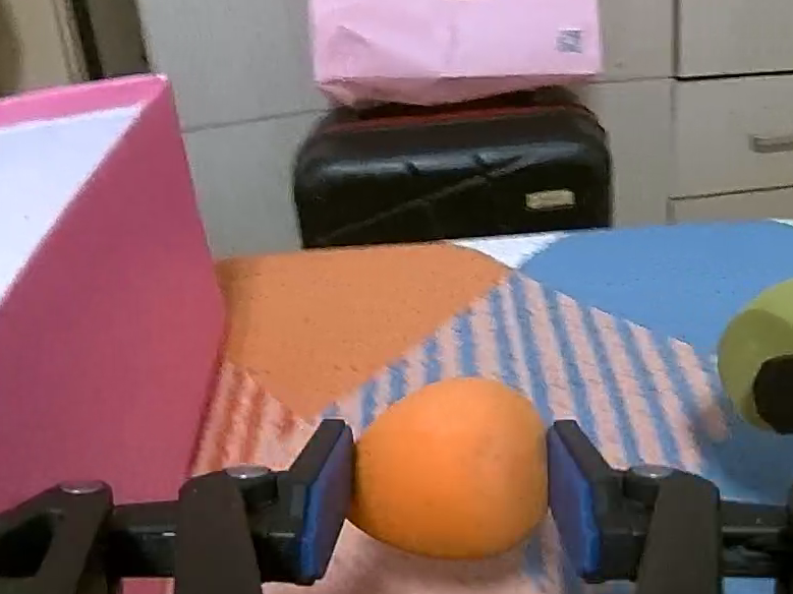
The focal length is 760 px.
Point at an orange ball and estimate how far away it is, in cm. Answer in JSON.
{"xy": [453, 461], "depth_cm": 14.0}
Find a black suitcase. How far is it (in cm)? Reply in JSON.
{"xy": [504, 163], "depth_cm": 78.2}
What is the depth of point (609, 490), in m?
0.110
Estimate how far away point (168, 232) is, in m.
0.243
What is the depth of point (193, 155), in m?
0.982
